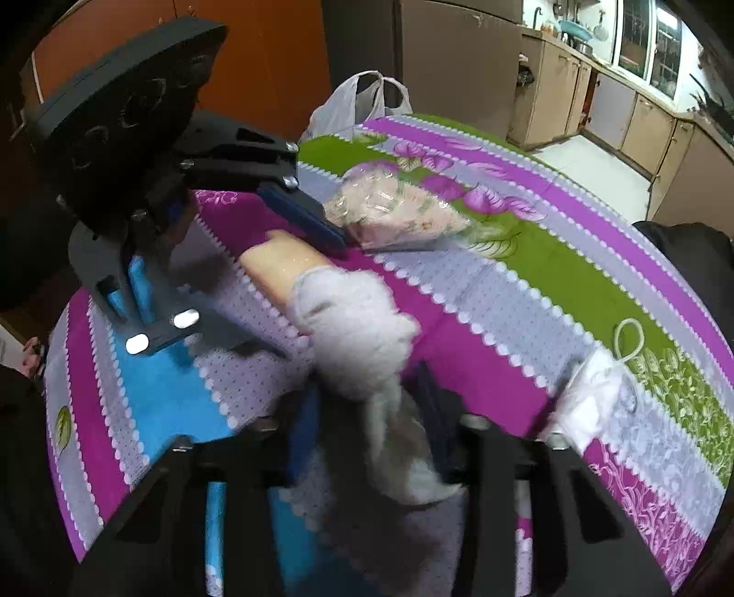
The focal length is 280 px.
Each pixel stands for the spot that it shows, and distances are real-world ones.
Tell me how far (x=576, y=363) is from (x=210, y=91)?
0.899 metres

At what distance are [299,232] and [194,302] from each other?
94 millimetres

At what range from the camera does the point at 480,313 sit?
142mm

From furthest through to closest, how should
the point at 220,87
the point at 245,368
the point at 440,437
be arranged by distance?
1. the point at 220,87
2. the point at 245,368
3. the point at 440,437

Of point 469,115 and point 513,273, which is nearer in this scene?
point 513,273

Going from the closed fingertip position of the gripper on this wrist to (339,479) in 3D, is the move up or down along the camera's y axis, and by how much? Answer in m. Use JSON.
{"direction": "down", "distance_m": 0.038}

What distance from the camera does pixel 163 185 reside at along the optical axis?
11.0cm

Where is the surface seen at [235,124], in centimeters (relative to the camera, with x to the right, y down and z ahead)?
(-8.6, -11.3, 13.7)

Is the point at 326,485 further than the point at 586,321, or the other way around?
the point at 586,321

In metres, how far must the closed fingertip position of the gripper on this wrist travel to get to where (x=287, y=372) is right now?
0.041

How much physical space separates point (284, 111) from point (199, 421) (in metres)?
0.895

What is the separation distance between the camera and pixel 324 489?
0.320 feet

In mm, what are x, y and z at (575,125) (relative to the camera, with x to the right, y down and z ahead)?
(1786, -1532, 1556)

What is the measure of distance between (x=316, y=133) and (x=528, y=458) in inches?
26.91

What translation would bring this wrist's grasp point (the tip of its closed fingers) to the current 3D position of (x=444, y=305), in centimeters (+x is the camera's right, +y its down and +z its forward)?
(3.9, -3.5, 1.7)

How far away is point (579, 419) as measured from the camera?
88 millimetres

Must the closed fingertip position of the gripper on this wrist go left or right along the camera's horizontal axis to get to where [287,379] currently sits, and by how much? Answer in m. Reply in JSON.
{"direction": "left", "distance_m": 0.040}

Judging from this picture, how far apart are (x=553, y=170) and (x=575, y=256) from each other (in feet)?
0.468

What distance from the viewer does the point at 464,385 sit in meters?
0.121

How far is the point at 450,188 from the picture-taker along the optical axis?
209 millimetres

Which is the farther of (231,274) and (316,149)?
(316,149)

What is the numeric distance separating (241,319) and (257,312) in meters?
0.010

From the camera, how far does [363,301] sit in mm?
106

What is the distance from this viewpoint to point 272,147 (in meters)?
0.144

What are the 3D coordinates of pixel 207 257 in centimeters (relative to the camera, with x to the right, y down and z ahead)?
(-12.1, -3.3, 18.2)

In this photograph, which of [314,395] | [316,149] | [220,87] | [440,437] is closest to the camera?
[440,437]

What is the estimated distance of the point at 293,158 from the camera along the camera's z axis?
0.508ft
